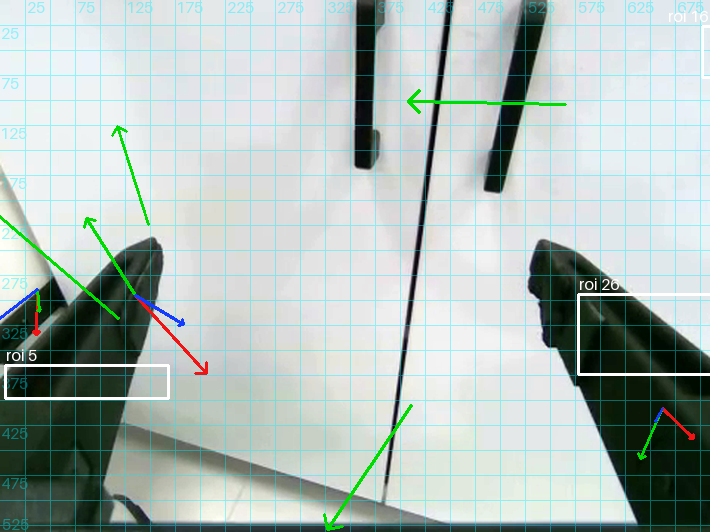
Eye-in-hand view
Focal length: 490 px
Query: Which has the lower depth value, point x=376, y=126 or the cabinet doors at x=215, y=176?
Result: point x=376, y=126
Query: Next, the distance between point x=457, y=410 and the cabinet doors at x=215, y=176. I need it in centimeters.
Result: 31.0
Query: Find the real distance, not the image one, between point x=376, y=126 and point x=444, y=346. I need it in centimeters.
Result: 20.4
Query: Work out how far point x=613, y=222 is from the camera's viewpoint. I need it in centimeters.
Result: 31.3
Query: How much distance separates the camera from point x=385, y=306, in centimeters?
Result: 40.8
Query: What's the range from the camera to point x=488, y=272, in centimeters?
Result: 36.0
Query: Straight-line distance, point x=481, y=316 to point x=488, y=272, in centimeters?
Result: 4.6
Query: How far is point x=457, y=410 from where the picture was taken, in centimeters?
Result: 47.2
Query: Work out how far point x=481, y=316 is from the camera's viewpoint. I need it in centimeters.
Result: 38.9
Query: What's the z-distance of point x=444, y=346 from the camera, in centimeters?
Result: 42.2
